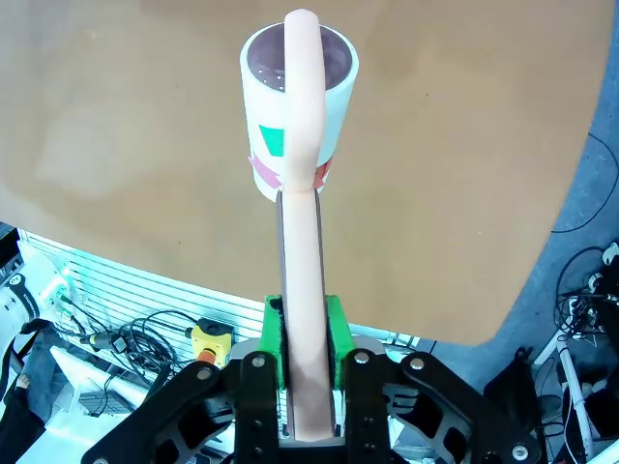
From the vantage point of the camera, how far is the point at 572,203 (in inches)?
44.64

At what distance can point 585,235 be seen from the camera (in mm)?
1176

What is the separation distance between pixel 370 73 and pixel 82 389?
1.36m

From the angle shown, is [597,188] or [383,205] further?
[597,188]

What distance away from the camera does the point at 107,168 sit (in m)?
0.46

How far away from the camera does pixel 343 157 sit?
1.256ft

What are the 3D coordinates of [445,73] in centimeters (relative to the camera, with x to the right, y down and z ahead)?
(13.8, -16.9, 31.2)

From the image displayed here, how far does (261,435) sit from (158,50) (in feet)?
1.40

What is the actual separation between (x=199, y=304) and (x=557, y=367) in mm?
1834

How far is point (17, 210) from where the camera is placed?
562 mm

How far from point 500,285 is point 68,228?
2.374 ft

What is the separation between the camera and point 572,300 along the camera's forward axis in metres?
1.31

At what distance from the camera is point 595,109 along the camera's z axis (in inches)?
11.02

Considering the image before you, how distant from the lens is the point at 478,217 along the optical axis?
381 mm

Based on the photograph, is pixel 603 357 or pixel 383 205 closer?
pixel 383 205

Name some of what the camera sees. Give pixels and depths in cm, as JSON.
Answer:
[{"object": "lint roller", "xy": [298, 116], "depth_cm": 11.8}]

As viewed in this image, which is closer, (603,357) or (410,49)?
(410,49)

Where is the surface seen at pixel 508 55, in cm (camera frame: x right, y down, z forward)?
(20.4, -18.9, 28.4)
